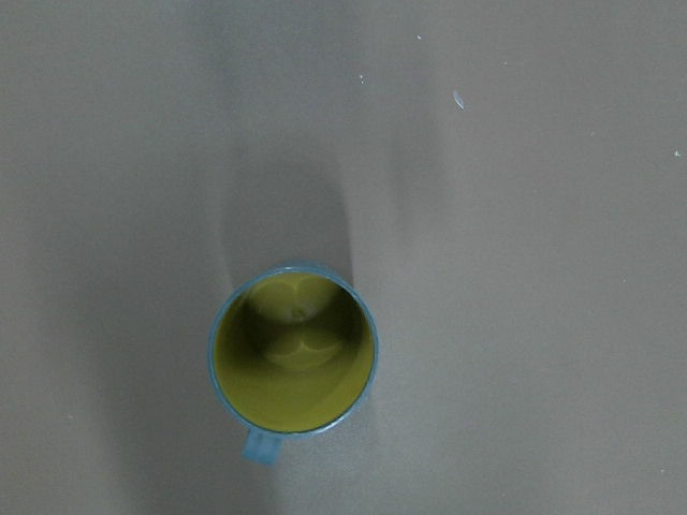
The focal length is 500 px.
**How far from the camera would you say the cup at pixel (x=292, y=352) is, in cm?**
Maybe 33.6cm.

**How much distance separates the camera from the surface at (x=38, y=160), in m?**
Its depth is about 0.315m.

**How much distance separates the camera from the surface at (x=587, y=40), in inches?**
13.3in, roughly.

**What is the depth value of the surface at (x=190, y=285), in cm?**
Close to 32.8cm.

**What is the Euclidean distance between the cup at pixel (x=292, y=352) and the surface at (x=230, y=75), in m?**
It comes to 0.187m.

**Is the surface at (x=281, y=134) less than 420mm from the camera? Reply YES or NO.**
YES

